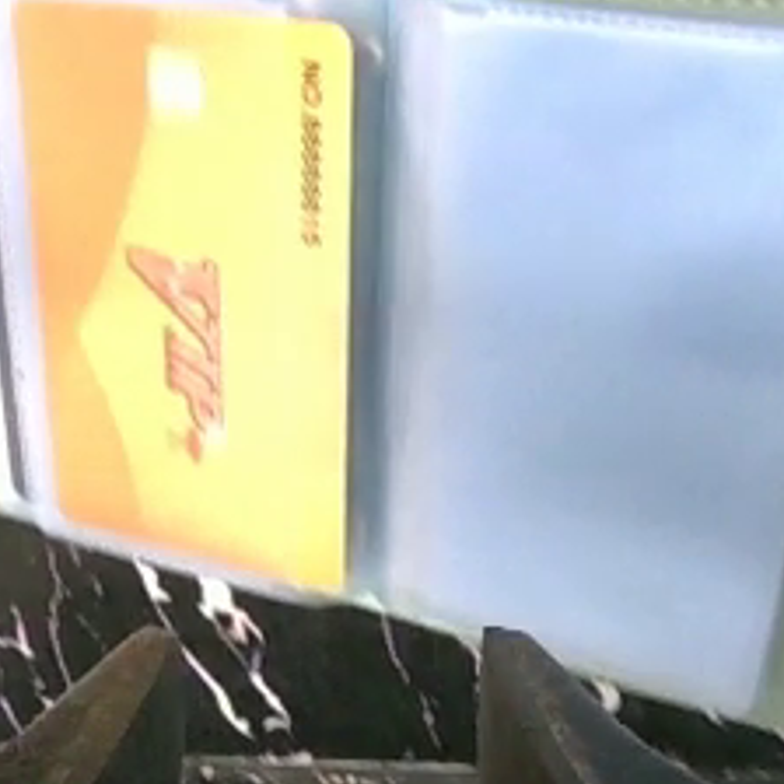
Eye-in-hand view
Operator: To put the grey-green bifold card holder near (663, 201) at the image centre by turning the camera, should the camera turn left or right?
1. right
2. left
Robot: 1.
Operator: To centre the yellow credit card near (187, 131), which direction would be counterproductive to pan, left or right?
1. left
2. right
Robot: 2.
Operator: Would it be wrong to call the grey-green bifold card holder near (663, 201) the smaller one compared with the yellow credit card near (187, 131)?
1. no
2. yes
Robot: 2.
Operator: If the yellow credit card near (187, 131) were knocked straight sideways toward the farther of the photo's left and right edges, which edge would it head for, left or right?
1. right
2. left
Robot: 1.
